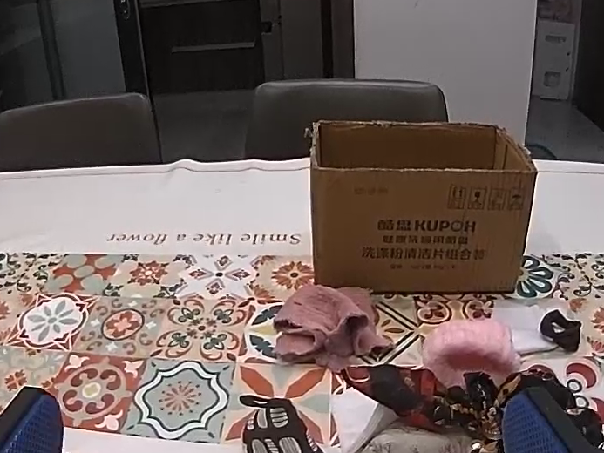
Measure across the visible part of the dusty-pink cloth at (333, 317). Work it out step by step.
Real size ≈ 7.5 cm
Edges: (328, 367), (337, 289)
Size in the image = √((337 − 328)² + (367 − 289)²) = 79 px
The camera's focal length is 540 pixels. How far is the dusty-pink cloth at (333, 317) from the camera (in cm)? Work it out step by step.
Depth = focal length × real size / size in the image = 540 × 7.5 / 79 = 51.3 cm
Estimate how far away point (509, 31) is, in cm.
148.1
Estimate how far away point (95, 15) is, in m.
1.69
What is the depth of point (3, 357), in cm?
51.9
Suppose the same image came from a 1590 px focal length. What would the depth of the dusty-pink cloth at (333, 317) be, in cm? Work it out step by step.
Depth = focal length × real size / size in the image = 1590 × 7.5 / 79 = 150.9 cm
